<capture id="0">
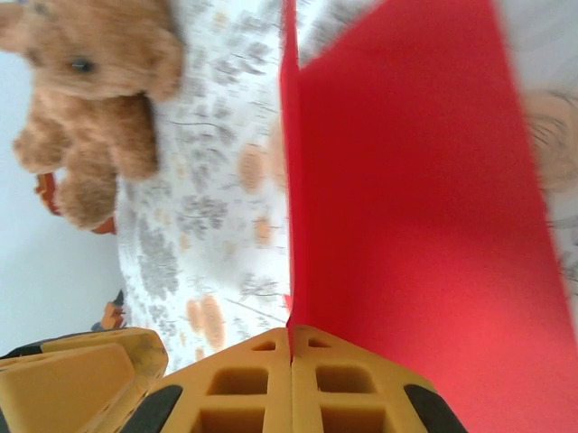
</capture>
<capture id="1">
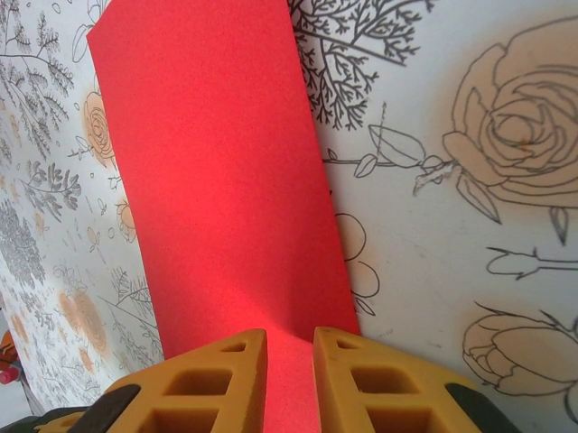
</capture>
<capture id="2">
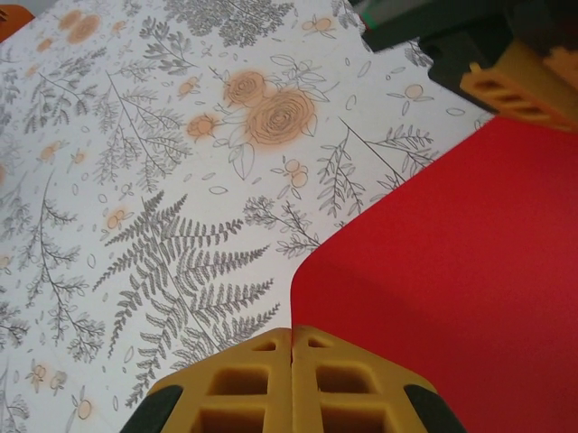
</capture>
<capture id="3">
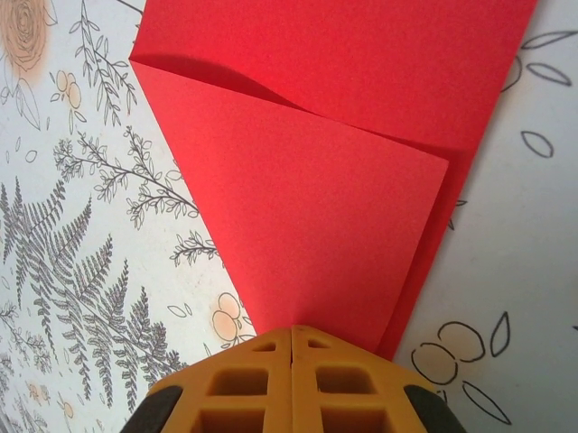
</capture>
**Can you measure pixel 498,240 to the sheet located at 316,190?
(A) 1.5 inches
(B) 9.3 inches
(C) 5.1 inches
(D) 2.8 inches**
A

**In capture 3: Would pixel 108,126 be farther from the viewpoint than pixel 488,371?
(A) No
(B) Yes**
B

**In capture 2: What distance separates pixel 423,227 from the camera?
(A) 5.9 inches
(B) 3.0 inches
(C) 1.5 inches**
A

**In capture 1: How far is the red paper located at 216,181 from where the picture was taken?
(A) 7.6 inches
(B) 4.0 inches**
B

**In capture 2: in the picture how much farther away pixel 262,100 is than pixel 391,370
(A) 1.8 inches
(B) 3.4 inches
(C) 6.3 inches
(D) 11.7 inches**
C

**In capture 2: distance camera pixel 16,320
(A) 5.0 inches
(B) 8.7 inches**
B

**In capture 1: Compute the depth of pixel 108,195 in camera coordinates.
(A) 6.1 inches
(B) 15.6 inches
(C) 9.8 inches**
A

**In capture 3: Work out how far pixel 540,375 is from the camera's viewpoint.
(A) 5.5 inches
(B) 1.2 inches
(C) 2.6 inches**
C

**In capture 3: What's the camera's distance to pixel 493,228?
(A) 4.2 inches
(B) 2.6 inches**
B

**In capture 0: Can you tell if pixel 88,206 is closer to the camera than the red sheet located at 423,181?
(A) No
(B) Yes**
A

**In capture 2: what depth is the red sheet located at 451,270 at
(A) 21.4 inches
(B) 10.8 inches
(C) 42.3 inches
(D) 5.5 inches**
D

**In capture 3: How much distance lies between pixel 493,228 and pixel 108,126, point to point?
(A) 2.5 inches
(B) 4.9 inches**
B

